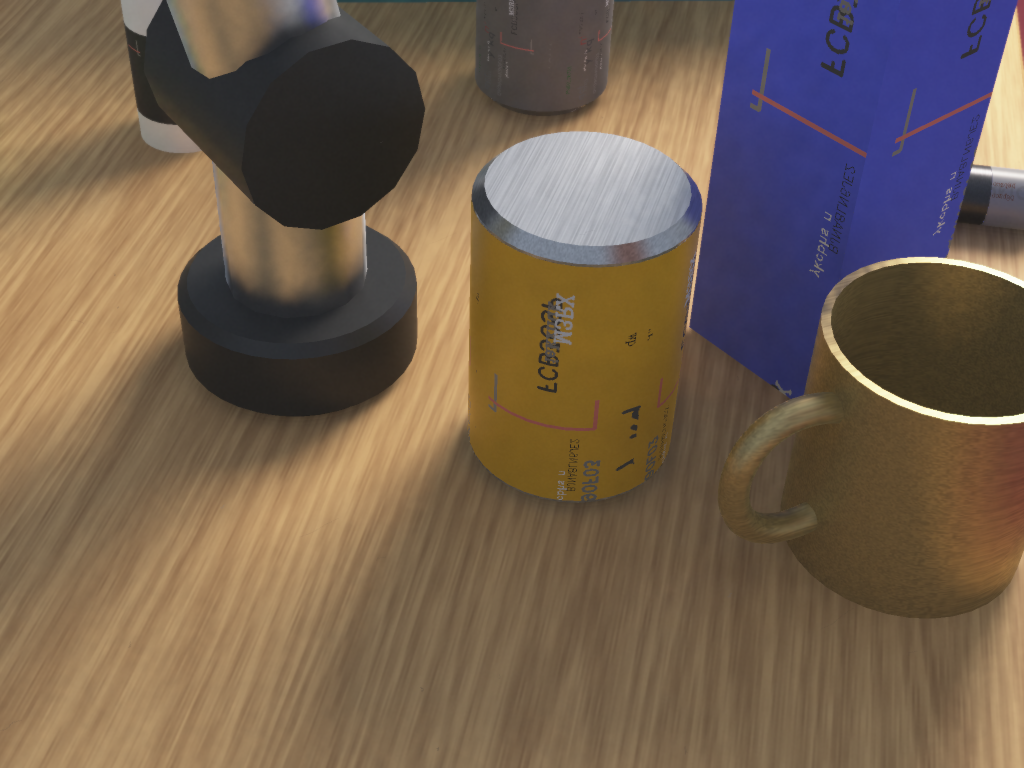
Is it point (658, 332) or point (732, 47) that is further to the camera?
point (732, 47)

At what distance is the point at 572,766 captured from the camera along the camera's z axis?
1.427ft

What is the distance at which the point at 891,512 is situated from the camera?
456mm

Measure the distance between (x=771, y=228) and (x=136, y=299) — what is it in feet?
0.835

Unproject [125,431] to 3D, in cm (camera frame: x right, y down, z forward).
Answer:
(-14.1, 1.7, 53.8)

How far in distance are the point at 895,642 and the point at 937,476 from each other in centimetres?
6.5

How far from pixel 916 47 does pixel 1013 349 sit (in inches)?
4.14

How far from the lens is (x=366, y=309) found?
1.772ft

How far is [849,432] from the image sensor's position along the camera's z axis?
1.481 feet

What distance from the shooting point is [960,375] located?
51.1cm

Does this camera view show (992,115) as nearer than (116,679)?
No

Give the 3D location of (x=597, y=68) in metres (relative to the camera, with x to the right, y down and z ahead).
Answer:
(0.041, -0.151, 0.706)

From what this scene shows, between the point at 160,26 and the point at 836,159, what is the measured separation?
231mm

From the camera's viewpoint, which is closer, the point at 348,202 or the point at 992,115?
the point at 348,202

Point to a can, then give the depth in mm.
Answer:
[578, 312], 457 mm

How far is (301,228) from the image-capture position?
0.511 m

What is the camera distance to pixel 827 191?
50.3cm

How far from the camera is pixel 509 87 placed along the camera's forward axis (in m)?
0.703
